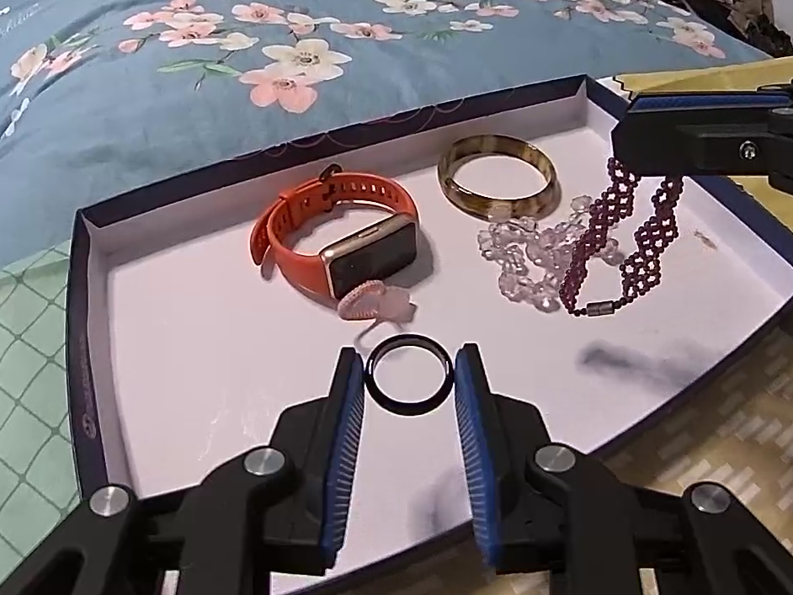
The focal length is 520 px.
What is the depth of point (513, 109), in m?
0.29
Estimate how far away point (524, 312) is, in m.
0.21
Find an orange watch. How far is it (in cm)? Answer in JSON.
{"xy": [384, 247], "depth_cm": 20.8}
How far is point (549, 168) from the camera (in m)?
0.27
